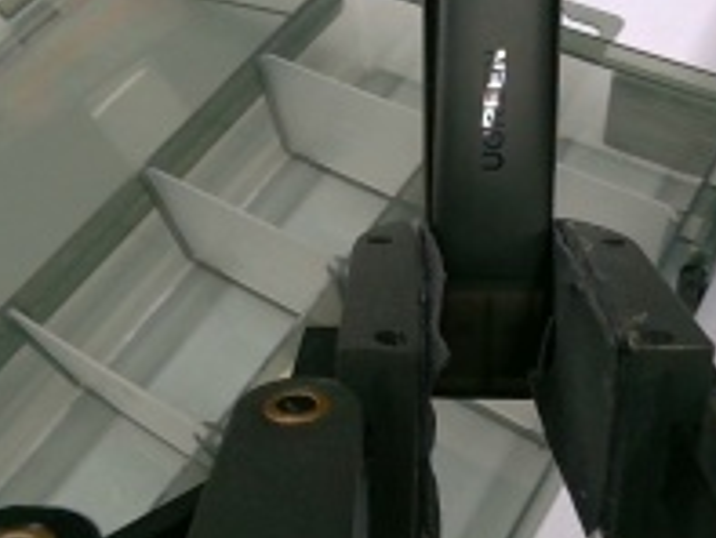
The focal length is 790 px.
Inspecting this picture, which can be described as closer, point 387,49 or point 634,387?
point 634,387

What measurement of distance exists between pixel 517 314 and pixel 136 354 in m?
0.158

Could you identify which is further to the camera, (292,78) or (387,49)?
(387,49)

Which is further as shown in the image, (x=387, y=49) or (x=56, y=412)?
(x=387, y=49)

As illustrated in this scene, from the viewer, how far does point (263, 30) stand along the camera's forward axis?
0.980 feet

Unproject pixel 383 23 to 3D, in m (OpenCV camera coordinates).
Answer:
(0.009, -0.080, 0.261)

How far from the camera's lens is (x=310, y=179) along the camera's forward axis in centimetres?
25.6

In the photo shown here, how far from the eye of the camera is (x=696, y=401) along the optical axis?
0.243 ft

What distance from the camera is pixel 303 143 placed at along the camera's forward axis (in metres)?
0.252

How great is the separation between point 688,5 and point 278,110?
0.509 ft

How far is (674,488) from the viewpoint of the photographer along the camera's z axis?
76 millimetres

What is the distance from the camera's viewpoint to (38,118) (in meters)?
0.294

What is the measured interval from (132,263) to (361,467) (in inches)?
7.64

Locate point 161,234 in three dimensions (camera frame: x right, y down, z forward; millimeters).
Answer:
(-60, -11, 253)

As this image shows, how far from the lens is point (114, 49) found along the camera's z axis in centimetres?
30.9

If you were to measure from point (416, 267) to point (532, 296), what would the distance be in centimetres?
1.6

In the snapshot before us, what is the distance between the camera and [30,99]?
30.1 centimetres
